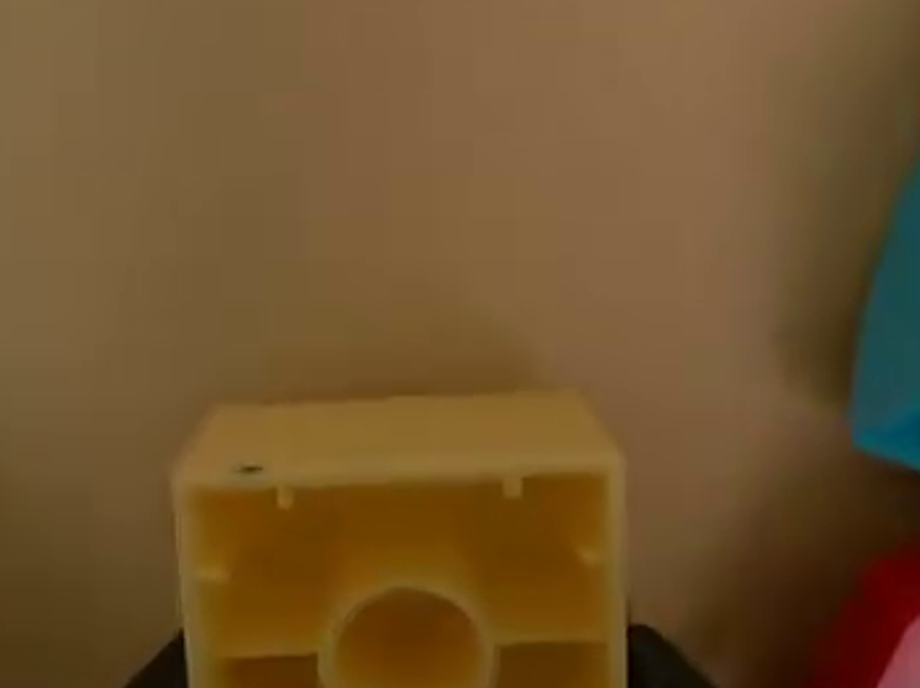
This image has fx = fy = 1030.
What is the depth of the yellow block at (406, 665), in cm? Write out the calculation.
Physical size ≈ 3.2 cm
Edge pixels: (188, 670), (625, 661)
Size in the image = √((625 − 188)² + (670 − 661)²) = 437 px
Distance = focal length × physical size ÷ size in the image = 1030 × 3.2 ÷ 437 = 7.5 cm
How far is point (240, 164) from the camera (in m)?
0.092
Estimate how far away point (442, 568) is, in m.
0.074
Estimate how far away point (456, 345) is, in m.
0.095
